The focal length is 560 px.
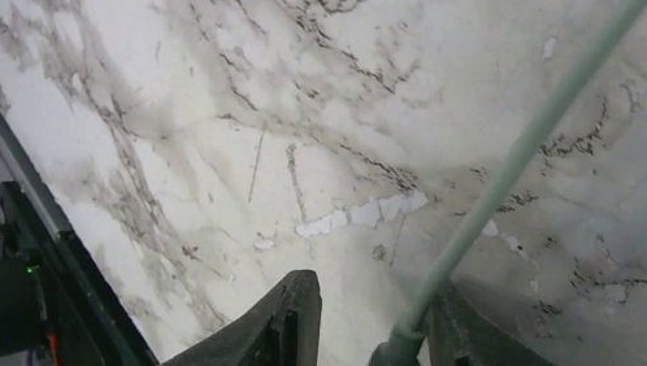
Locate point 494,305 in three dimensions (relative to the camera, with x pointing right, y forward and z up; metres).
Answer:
(0.043, 0.136, -0.031)

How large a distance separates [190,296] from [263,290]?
0.058 metres

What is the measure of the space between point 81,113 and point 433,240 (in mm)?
250

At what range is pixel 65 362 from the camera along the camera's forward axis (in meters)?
0.375

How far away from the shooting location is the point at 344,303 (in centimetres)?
18.0

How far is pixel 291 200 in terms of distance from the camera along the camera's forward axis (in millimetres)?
195

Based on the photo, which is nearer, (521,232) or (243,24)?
(521,232)

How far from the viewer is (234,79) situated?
214 mm

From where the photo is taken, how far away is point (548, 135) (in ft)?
0.400

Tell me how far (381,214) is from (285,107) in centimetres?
5.4

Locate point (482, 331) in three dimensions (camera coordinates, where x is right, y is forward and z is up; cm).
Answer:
(2.8, 9.7, -2.6)

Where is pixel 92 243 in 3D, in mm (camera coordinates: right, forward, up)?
(-132, 342, -36)

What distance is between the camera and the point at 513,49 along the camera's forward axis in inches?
5.00

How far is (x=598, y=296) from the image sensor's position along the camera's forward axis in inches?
4.56

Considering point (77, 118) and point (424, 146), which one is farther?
point (77, 118)

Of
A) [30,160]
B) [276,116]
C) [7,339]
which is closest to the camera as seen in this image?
[276,116]

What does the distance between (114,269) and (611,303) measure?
10.65 inches

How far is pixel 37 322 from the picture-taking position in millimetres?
376

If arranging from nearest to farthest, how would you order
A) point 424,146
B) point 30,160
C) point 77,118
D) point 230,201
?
point 424,146
point 230,201
point 77,118
point 30,160

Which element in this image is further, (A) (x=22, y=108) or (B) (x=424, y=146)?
(A) (x=22, y=108)

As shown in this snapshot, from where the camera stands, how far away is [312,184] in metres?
0.186

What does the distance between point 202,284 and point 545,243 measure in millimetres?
163
